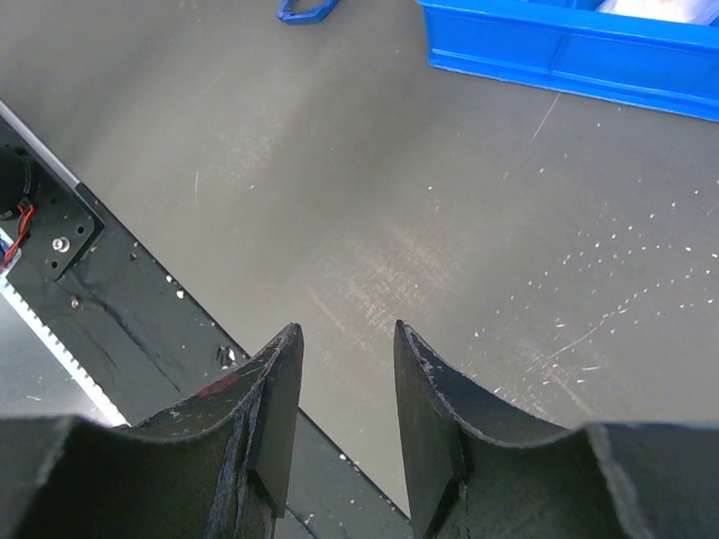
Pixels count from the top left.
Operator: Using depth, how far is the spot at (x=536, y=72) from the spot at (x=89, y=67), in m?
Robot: It comes to 0.381 m.
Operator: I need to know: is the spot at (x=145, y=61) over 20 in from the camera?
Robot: no
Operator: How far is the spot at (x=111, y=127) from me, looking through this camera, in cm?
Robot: The camera is 38.7 cm from the spot at (x=111, y=127).
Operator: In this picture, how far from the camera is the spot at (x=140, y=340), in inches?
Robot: Somewhere near 14.6 in.
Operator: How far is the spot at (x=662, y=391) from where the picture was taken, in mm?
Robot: Close to 289 mm.
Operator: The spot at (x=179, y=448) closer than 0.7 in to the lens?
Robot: no
